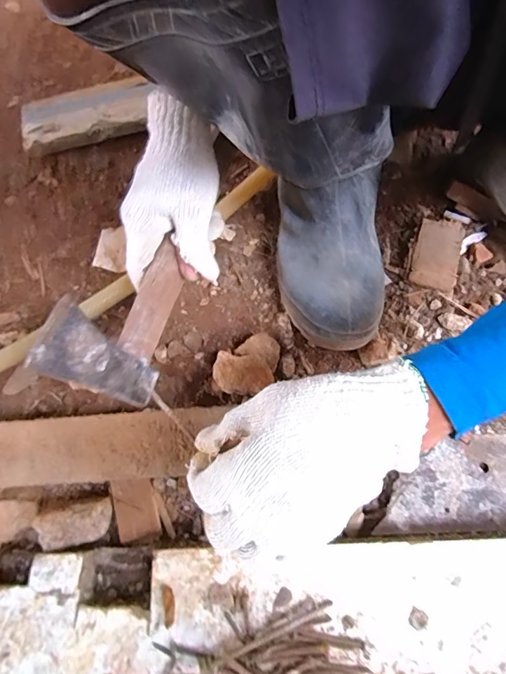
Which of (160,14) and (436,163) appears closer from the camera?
(160,14)

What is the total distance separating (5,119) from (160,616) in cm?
62.4

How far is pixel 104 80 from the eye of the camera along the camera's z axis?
1.880ft

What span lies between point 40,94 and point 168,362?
0.447 m

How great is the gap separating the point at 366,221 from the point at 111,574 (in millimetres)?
390

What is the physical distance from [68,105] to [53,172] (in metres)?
0.099

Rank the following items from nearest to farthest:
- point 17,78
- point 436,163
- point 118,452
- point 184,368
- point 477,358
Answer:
point 477,358
point 118,452
point 184,368
point 436,163
point 17,78

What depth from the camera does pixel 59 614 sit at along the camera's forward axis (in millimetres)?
310

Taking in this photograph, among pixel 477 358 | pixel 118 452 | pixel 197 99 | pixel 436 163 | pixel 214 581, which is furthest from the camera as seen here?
pixel 436 163

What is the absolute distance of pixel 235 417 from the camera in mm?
276

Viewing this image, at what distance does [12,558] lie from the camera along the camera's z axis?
349mm

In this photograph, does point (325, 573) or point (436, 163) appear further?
point (436, 163)

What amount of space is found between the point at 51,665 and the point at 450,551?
30.8 centimetres

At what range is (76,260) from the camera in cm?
47.5

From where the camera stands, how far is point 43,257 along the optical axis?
0.477m

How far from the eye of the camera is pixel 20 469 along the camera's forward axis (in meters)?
0.353

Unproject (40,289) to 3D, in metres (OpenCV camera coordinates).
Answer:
(-0.245, -0.055, 0.469)

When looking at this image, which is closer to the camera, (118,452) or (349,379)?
(349,379)

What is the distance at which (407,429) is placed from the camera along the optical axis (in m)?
0.243

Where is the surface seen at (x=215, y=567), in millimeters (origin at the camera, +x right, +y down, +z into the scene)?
(-29, 180, 317)

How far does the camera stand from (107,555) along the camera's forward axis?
0.344 m

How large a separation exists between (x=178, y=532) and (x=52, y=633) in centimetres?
11.4

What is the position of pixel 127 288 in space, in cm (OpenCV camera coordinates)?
(-13.6, -5.3, 44.1)
